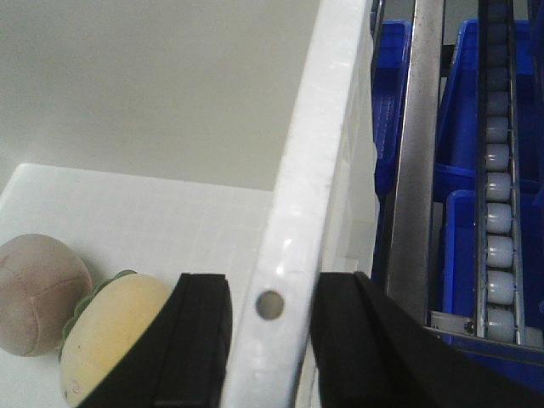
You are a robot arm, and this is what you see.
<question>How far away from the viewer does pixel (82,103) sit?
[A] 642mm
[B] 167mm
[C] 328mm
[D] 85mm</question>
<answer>C</answer>
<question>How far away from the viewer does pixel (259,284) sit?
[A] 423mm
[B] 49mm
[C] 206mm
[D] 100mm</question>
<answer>D</answer>
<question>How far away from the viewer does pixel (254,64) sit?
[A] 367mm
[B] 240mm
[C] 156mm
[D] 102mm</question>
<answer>B</answer>
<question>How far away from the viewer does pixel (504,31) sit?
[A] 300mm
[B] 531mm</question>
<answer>B</answer>
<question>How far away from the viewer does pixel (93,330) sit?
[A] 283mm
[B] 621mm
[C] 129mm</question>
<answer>A</answer>
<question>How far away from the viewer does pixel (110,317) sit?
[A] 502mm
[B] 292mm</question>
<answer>B</answer>
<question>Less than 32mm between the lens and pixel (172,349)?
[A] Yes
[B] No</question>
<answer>B</answer>
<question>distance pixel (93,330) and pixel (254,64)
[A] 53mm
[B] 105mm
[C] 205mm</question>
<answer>C</answer>
